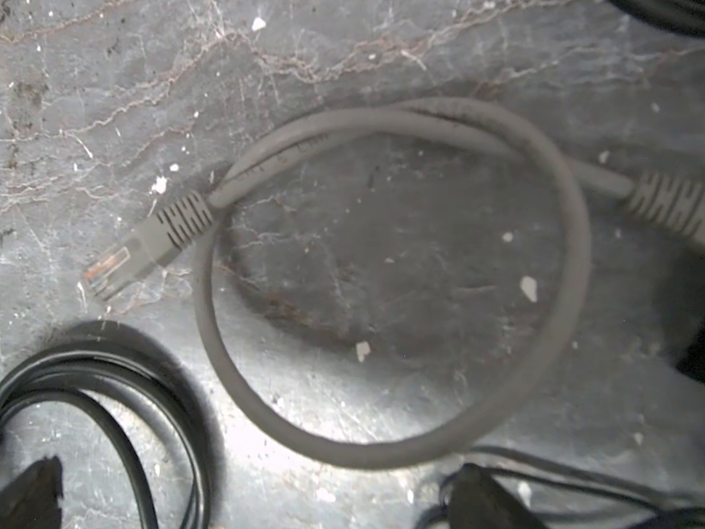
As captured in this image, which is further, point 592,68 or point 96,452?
point 96,452

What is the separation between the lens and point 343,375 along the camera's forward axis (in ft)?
0.471

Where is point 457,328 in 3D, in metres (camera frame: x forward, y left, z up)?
(0.140, -0.029, -0.018)

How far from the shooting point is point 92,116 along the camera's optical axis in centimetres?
13.8

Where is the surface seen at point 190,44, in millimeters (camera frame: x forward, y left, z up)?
(133, 54, 69)

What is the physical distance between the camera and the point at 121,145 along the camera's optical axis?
0.454 ft

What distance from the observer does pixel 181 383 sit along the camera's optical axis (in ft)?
0.483

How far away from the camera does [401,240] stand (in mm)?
138

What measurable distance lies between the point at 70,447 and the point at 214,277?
0.088 metres

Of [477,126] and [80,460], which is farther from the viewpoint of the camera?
[80,460]

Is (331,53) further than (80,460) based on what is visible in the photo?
No

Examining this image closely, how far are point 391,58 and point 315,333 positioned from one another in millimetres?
83

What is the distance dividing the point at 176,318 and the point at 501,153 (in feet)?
0.371

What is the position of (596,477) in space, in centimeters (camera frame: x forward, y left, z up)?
(14.3, -6.6, -5.5)

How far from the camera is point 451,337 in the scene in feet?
0.461

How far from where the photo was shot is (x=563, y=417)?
14.1 centimetres

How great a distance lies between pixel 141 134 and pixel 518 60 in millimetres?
119

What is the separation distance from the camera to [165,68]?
13.5 cm

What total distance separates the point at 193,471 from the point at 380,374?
0.069 m

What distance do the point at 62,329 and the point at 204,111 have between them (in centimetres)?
9.5

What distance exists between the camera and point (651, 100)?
0.131 meters
